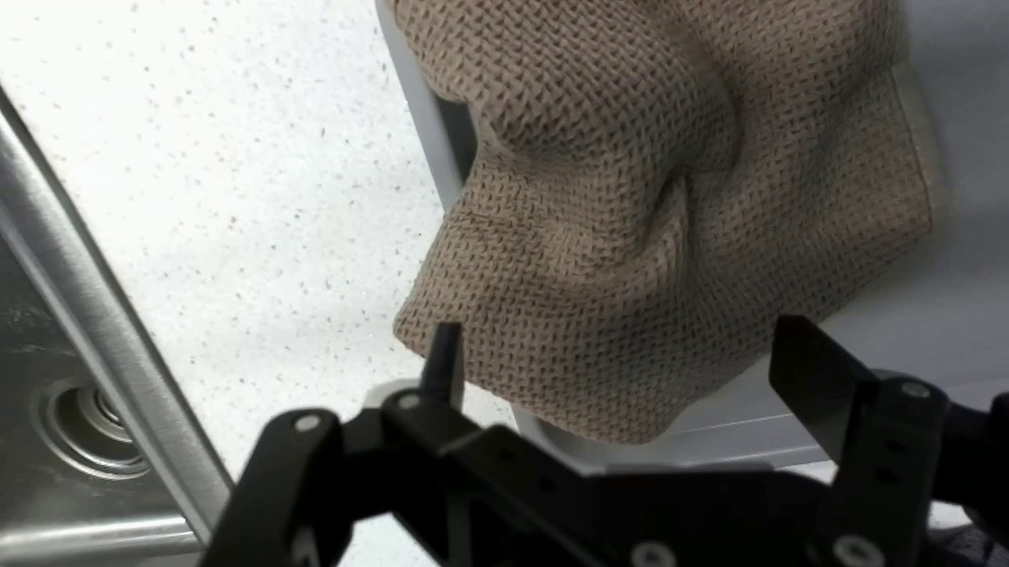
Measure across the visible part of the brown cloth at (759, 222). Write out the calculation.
True size ≈ 19.7 cm
Opposite edges: (442, 222), (937, 222)
Size in the image = 937 - 442 = 495 px
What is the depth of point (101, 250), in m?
0.28
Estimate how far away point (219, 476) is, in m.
0.35
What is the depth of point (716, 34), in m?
0.21
